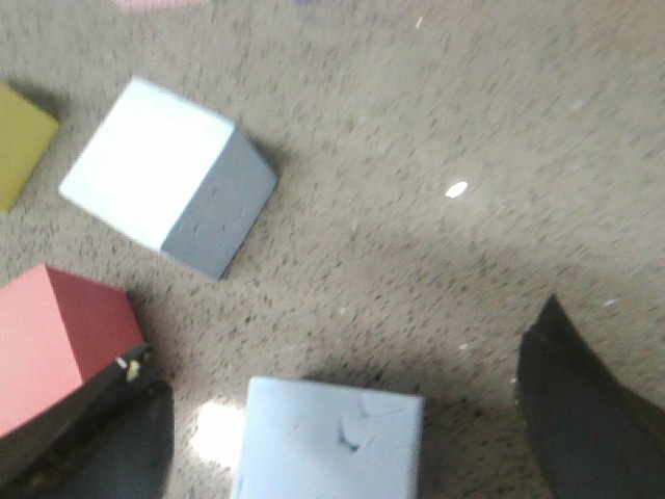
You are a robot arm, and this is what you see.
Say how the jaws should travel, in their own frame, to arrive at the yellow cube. 17.4 centimeters left, 2.6 centimeters up and 19.4 centimeters forward
